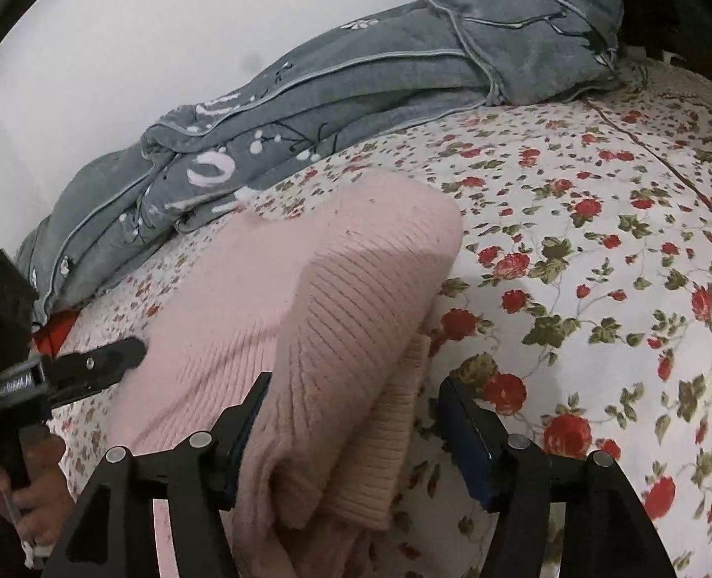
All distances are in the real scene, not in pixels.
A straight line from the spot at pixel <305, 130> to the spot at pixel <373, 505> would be 0.466 m long.
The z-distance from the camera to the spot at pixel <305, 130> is 0.420 m.
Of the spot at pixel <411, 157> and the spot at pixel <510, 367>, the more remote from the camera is the spot at pixel <411, 157>.
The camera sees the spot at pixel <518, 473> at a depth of 0.058 m.
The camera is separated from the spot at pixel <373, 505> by 0.080 m.
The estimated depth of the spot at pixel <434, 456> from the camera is 0.102 m.
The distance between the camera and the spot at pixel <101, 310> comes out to 0.555 m.
